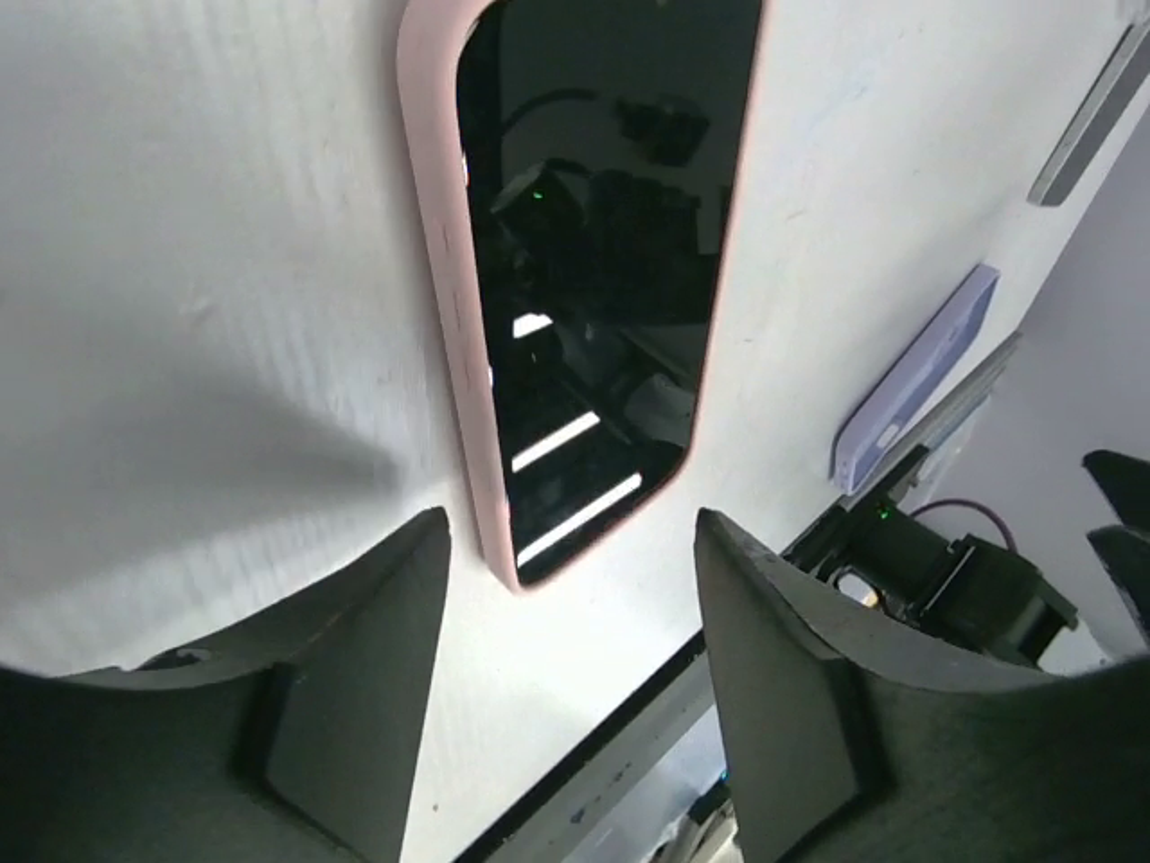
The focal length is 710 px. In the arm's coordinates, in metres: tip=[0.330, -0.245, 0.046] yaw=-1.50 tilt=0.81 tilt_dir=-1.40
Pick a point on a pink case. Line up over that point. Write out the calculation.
Pink case: at (437, 26)
Going straight down, the gripper lands at: (514, 479)
Offset right in the image ≈ -0.003 m
Offset up in the image ≈ 0.091 m
Image right, in the arm's axes = (cos(yaw), sin(yaw)) = (cos(-1.50), sin(-1.50)) = (0.071, -0.997)
Image up, in the arm's axes = (-sin(yaw), cos(yaw)) = (0.997, 0.071)
Move = offset right * image right + offset up * image up = -0.003 * (0.071, -0.997) + 0.091 * (0.997, 0.071) = (0.091, 0.009) m
Target = tip + move = (0.330, -0.245) + (0.091, 0.009) = (0.421, -0.236) m
Length of the move = sqrt(0.091^2 + 0.009^2) = 0.091 m
Already lined up (within 0.02 m)? 0.091 >= 0.02, so no
